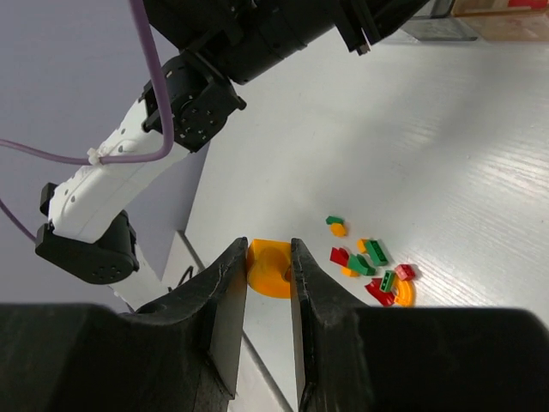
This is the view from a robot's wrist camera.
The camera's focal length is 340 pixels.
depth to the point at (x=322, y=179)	51 centimeters.
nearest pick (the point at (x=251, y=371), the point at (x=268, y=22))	The point at (x=268, y=22).
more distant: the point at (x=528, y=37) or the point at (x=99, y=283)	The point at (x=99, y=283).
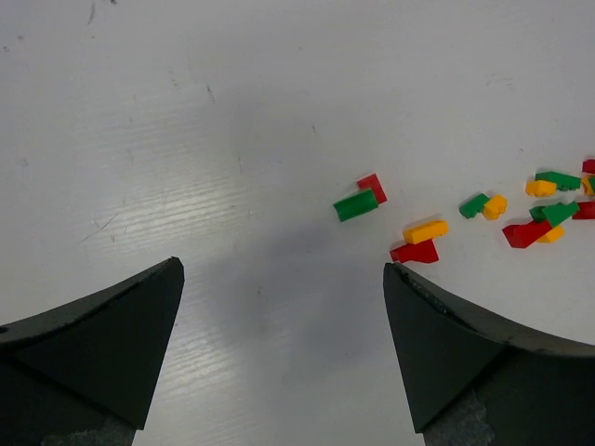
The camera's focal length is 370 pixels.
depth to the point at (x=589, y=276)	33 centimeters.
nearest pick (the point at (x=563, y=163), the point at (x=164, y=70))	The point at (x=164, y=70).
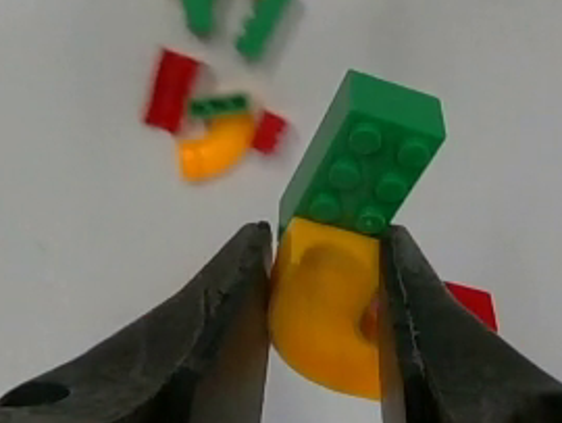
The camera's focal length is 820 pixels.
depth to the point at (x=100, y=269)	35 centimeters.
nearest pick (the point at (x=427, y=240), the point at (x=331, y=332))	The point at (x=331, y=332).
